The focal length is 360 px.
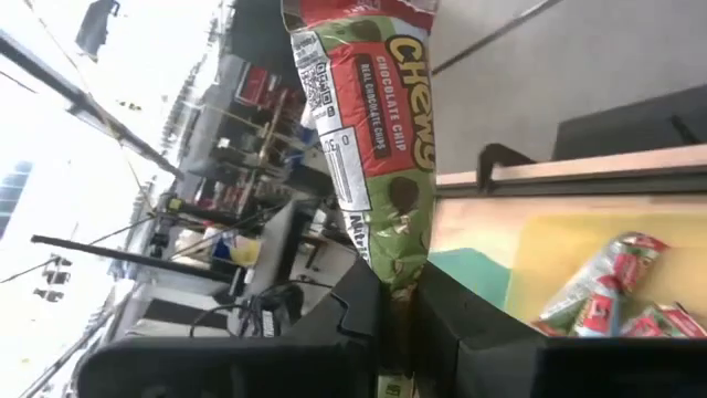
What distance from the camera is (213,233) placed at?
4.415 ft

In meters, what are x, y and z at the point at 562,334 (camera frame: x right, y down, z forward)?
(0.189, 0.120, 0.323)

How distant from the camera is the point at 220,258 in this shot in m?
1.324

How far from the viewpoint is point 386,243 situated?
0.084m

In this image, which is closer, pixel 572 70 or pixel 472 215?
pixel 472 215

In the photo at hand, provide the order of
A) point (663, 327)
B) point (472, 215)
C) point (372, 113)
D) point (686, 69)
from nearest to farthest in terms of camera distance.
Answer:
1. point (372, 113)
2. point (663, 327)
3. point (472, 215)
4. point (686, 69)

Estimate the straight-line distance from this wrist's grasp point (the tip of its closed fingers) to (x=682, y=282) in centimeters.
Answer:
31.0

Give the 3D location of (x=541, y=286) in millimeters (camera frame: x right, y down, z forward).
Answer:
(194, 88, 371)

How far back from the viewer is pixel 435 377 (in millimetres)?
71

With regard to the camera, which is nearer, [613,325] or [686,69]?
[613,325]

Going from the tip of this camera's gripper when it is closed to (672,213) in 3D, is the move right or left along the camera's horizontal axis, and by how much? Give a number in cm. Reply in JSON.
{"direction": "right", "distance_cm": 24.9}

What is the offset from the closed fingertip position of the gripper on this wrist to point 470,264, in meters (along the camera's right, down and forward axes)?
(0.129, 0.057, 0.325)

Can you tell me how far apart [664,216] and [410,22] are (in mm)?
322

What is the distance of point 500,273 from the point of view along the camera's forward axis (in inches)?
16.16

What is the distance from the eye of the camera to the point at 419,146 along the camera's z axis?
84 millimetres

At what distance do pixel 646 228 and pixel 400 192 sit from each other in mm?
328

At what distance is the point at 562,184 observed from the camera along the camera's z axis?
407 millimetres

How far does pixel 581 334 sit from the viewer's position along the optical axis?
0.983ft

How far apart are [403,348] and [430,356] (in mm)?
13

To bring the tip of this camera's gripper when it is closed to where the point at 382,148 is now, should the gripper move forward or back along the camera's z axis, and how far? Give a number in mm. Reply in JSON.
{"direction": "back", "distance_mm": 26}

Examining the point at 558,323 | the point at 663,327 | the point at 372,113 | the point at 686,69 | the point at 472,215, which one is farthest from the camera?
the point at 686,69

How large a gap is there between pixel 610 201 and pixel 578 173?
43mm

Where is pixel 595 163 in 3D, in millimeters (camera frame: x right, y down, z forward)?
(251, -41, 370)

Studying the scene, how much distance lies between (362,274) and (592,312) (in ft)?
0.974

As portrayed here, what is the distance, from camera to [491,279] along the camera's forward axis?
41.0 cm

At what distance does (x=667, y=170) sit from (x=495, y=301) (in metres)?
0.196
